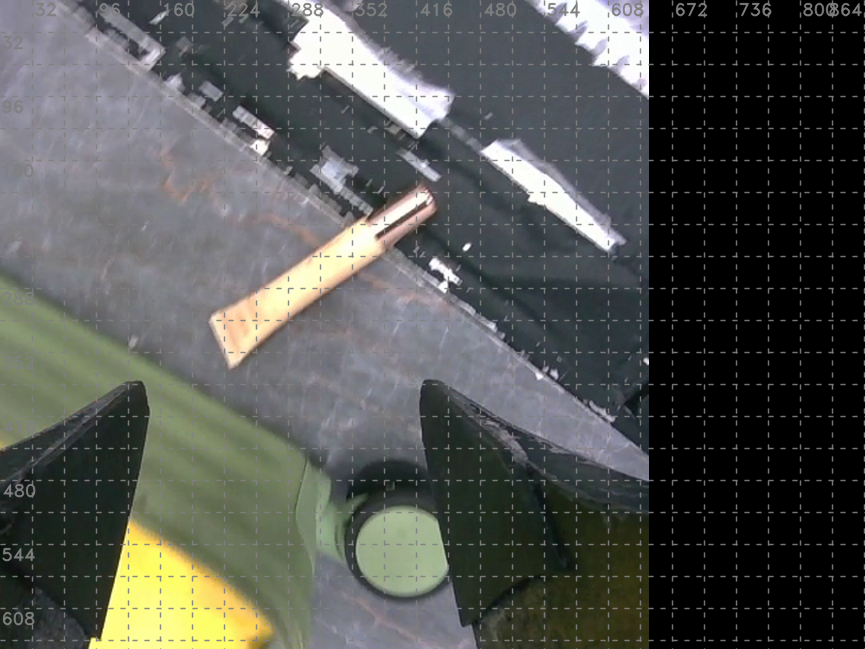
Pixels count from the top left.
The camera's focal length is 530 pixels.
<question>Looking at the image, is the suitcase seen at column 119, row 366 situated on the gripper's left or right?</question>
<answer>Left</answer>
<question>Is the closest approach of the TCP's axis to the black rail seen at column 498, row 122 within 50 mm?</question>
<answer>Nope</answer>
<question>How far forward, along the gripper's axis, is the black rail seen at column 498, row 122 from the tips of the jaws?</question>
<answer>~127 mm</answer>
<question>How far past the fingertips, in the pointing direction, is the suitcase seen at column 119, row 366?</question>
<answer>~82 mm</answer>
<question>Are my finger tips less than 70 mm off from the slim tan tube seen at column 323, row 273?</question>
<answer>Nope</answer>
